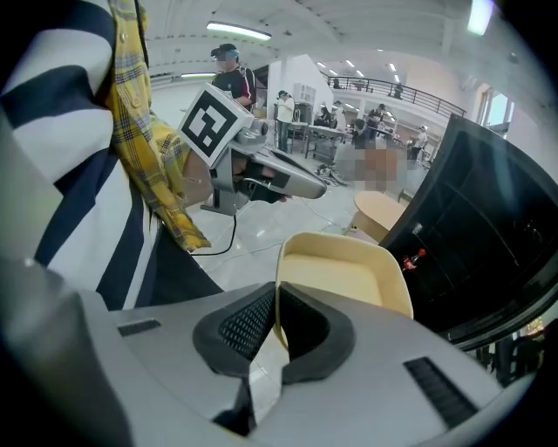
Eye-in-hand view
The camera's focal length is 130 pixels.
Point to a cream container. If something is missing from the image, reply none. (344,275)
